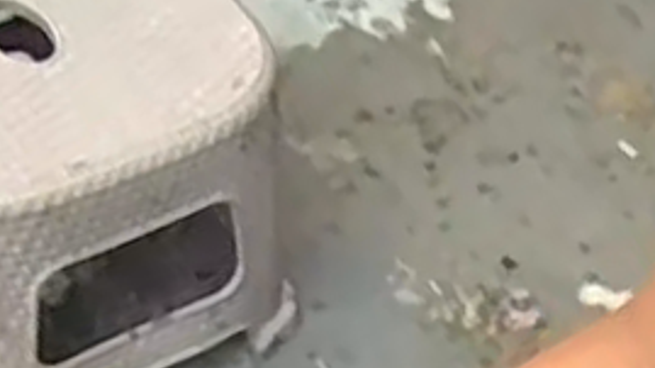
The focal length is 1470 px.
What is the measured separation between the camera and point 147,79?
0.756m

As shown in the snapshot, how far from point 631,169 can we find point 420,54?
18.6cm

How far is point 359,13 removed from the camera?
1.116 meters

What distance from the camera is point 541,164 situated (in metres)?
1.000

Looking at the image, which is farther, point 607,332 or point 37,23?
point 37,23

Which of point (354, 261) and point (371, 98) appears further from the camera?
point (371, 98)

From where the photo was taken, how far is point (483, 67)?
3.571 ft

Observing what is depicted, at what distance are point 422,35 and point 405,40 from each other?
0.014 metres

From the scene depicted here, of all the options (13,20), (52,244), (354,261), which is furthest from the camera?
(354,261)

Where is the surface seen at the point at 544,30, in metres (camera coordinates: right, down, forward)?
(0.166, -0.118, 1.124)

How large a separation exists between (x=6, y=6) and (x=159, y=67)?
95mm

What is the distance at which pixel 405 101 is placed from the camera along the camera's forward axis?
41.15 inches

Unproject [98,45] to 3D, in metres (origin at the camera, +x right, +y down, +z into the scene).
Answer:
(-0.120, -0.073, 0.775)

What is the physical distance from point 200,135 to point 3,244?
108 mm

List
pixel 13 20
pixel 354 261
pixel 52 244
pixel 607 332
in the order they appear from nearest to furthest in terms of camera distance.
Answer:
pixel 607 332 < pixel 52 244 < pixel 13 20 < pixel 354 261

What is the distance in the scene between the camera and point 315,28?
1.086 meters

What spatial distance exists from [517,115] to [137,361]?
36.8 cm

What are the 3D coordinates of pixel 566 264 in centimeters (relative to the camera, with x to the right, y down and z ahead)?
(15.0, 5.1, 92.7)

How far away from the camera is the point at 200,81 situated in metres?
0.756

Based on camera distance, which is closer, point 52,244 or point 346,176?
point 52,244

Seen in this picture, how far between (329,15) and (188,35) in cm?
33.2

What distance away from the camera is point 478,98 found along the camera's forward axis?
1.060m

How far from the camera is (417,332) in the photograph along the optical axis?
0.875 meters
